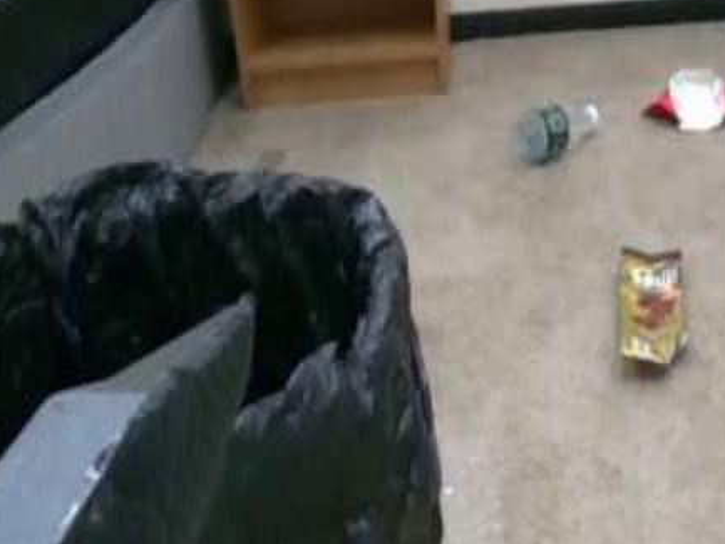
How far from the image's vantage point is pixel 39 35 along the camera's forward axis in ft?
3.59

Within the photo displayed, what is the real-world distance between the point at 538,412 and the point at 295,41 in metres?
1.08

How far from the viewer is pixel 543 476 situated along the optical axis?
2.336 ft

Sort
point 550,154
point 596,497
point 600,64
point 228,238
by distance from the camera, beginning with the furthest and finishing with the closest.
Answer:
point 600,64 > point 550,154 > point 596,497 > point 228,238

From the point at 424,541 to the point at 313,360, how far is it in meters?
0.10

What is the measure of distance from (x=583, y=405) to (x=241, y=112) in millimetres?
1024

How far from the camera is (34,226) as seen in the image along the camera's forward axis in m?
0.50

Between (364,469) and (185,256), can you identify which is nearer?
(364,469)

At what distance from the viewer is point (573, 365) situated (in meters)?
0.84

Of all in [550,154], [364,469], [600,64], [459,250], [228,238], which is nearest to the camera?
[364,469]

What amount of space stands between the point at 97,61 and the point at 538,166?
0.65 meters

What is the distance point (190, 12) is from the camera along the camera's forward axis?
1546mm

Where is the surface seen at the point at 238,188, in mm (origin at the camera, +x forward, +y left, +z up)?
(507, 70, 36)

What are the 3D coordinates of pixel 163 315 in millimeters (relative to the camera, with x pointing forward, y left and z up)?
(523, 118, -21)

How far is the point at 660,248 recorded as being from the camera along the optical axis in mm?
1001

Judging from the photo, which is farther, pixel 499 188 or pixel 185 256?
pixel 499 188

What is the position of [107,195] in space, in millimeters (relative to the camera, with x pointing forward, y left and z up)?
(518, 147, 33)

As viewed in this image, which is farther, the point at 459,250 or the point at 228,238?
the point at 459,250

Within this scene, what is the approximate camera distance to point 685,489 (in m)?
0.67

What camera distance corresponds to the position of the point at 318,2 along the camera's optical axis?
1863mm

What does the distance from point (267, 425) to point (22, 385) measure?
236 mm

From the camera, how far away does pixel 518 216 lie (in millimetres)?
1141

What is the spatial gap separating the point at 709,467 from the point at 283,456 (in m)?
0.50
